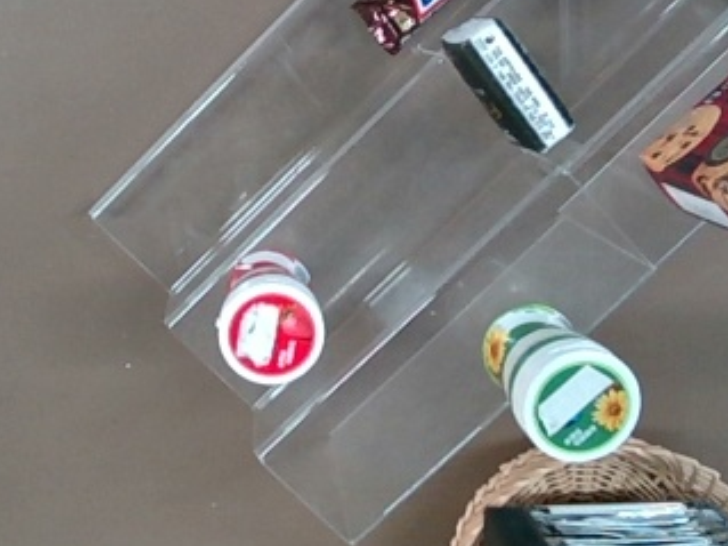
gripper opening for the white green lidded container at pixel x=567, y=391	2 inches
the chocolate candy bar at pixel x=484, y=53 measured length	3 inches
